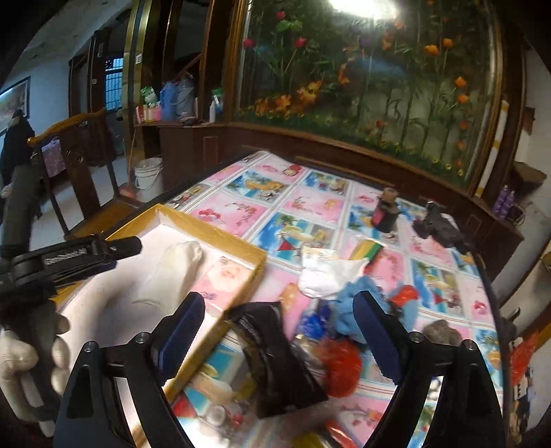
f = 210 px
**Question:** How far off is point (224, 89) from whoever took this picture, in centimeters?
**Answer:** 122.3 centimeters

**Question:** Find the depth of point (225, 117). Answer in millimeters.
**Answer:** 1350 millimeters

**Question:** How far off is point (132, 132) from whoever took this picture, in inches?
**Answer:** 62.2 inches

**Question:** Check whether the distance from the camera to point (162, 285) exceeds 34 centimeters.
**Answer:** Nope

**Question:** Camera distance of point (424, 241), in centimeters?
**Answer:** 43.5 centimeters

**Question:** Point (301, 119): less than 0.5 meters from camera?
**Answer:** Nope

